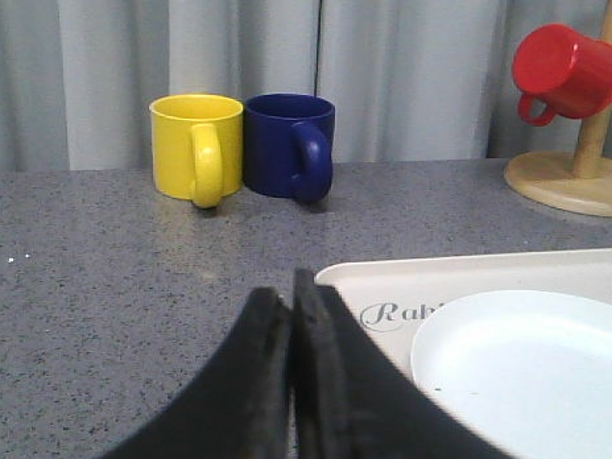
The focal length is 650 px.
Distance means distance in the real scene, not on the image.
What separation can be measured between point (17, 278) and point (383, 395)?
450 millimetres

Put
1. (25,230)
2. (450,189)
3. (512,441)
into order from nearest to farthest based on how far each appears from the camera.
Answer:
1. (512,441)
2. (25,230)
3. (450,189)

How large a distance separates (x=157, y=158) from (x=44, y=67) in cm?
16.2

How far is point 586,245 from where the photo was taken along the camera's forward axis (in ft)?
1.833

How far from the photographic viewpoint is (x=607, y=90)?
57.2 cm

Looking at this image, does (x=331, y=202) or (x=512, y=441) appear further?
(x=331, y=202)

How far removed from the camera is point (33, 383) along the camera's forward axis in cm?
37.5

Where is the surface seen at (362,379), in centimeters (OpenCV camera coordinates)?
(0.7, 1.9, 8.5)

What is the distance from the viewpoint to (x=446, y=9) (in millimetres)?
659

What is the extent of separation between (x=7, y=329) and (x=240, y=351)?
1.230ft

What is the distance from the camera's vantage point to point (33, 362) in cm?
39.1

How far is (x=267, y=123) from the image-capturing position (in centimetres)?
59.2

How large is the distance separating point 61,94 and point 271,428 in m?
0.643

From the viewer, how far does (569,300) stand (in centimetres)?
44.1

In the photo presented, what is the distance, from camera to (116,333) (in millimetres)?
420

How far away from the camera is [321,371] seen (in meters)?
0.094

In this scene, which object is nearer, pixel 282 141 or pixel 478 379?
pixel 478 379

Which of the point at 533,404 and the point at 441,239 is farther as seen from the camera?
the point at 441,239

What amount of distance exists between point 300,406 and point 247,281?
1.227ft

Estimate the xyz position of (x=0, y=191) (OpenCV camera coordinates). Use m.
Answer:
(-0.290, -0.036, 0.610)

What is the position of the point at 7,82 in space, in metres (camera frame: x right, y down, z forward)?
(-0.302, -0.149, 0.642)

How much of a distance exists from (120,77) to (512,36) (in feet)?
1.369

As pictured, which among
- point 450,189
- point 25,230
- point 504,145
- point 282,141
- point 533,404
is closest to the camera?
point 533,404
